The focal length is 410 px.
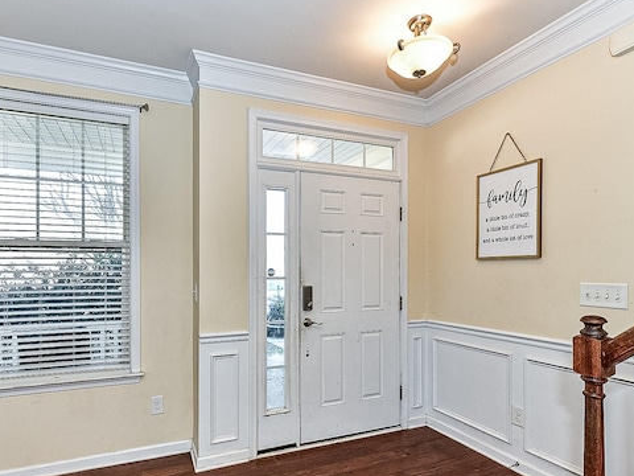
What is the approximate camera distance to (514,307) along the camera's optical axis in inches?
106

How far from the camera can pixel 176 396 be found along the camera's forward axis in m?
2.71

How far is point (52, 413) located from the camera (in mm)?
2352

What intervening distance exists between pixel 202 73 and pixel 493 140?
1978 mm

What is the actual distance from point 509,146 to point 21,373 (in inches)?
134

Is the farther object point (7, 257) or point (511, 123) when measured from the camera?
point (511, 123)

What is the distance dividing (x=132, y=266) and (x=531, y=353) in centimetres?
261

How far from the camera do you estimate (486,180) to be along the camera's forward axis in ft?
9.58

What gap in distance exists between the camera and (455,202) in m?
3.19

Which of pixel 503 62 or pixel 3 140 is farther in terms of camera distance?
pixel 503 62

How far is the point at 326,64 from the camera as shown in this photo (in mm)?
2791

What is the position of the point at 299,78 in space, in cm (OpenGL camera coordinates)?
(-14, 110, -292)

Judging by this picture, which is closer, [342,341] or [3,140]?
[3,140]

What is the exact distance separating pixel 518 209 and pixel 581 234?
41 cm

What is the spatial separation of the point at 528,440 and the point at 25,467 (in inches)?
122

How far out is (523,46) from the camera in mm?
2654

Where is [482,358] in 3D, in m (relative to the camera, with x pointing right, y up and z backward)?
(1.15, -0.85, -2.90)

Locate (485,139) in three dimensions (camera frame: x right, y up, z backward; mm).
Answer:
(1146, 667, -2971)

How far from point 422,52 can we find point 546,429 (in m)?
2.24

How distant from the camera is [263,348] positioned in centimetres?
274

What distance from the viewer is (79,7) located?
2.11 metres
